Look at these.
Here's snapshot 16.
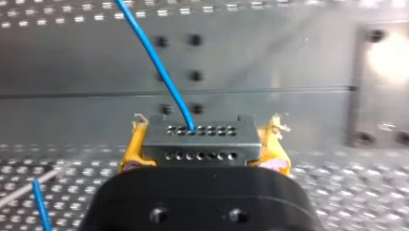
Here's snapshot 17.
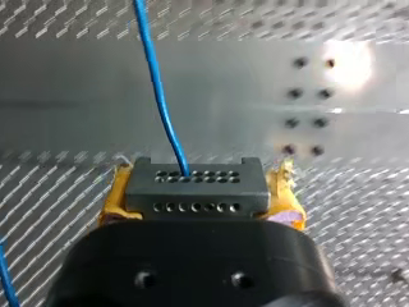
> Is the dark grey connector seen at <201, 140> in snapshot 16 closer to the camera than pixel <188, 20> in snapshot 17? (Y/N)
Y.
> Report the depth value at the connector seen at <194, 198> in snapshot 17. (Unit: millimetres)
114
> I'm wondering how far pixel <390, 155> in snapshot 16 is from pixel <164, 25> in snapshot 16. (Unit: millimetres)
219
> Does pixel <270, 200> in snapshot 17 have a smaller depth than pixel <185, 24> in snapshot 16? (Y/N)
Y.
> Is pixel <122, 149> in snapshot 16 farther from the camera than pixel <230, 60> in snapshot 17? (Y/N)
N.
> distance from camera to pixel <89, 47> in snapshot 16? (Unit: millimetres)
292
